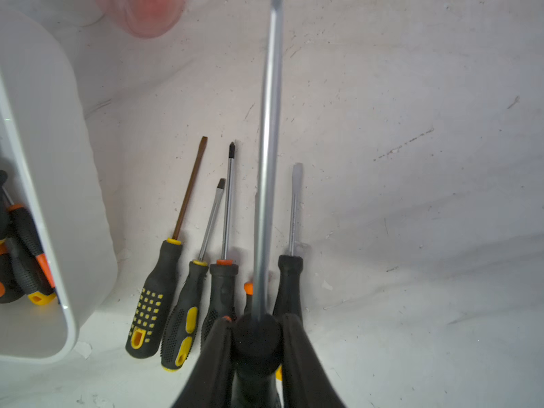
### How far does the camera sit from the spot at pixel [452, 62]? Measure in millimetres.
approximately 209 millimetres

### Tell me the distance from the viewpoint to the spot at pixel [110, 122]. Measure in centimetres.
approximately 23.6 centimetres

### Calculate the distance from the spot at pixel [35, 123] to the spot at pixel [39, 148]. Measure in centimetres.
approximately 1.3 centimetres

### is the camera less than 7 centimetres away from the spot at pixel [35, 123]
nope

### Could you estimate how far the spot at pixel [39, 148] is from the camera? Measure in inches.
approximately 4.8 inches

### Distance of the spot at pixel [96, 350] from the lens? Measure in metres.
approximately 0.213 metres

